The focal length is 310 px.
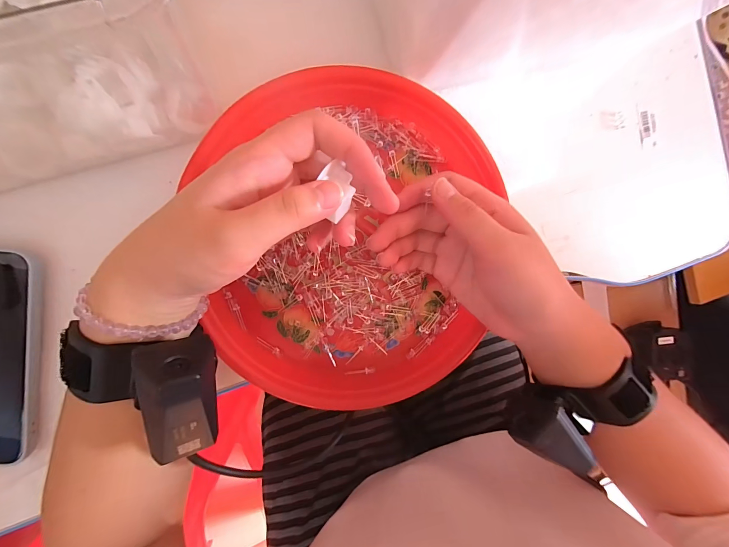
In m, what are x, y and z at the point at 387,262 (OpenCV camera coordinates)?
(0.015, -0.008, 0.203)

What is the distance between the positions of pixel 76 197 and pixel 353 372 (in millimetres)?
239

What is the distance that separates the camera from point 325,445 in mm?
332

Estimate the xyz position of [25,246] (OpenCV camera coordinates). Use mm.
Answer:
(-229, -18, 211)

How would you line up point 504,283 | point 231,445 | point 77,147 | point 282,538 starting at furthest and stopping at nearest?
point 231,445 > point 282,538 > point 77,147 > point 504,283

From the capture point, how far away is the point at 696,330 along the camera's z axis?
2.059ft

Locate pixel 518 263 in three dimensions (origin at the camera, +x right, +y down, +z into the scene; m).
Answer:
(0.084, -0.006, 0.170)

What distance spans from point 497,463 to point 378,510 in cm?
11.2

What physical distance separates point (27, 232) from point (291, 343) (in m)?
0.193

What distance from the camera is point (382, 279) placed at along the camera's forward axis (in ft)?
0.829

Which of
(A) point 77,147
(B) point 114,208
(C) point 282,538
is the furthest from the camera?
(C) point 282,538

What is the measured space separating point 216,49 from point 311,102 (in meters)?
0.085

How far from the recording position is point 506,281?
0.578 feet

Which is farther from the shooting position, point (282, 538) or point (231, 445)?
point (231, 445)

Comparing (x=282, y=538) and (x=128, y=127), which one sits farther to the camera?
(x=282, y=538)

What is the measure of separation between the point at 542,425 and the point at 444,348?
0.082 m

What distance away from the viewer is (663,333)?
1.677ft

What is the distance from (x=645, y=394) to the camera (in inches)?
7.64

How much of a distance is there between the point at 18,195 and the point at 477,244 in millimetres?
297

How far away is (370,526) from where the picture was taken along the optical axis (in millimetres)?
246

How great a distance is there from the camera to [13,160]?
19.9 cm

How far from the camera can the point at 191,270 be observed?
13.5 cm
